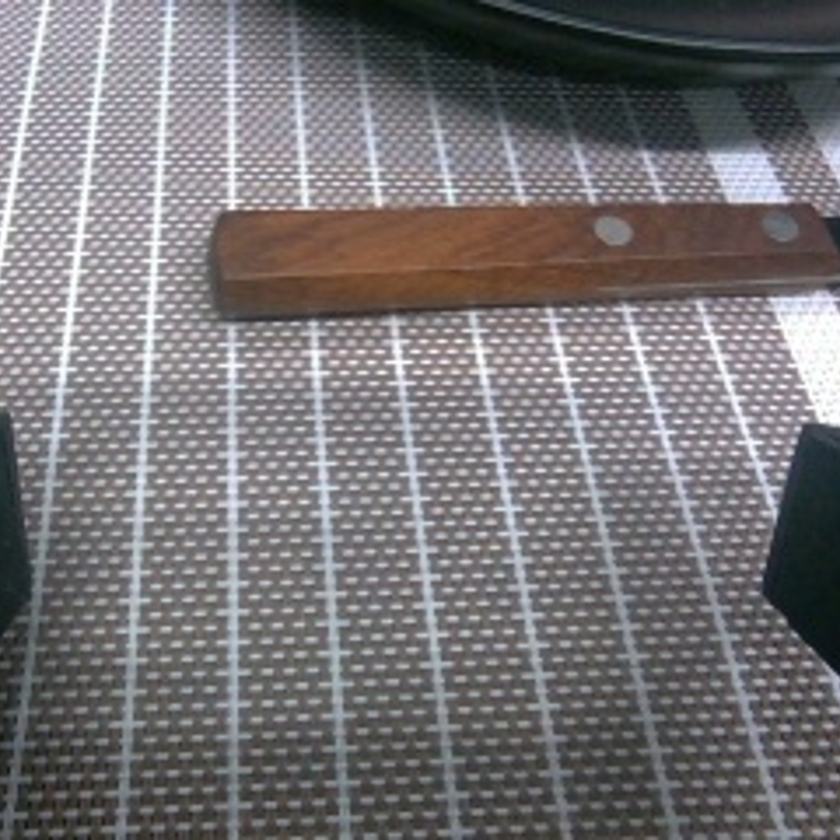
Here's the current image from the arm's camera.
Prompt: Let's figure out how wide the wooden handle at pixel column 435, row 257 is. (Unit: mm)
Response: 15 mm.

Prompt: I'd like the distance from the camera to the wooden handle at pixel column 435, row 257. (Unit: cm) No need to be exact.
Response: 11 cm.

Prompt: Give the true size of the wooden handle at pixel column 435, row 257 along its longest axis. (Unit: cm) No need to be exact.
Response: 10 cm.

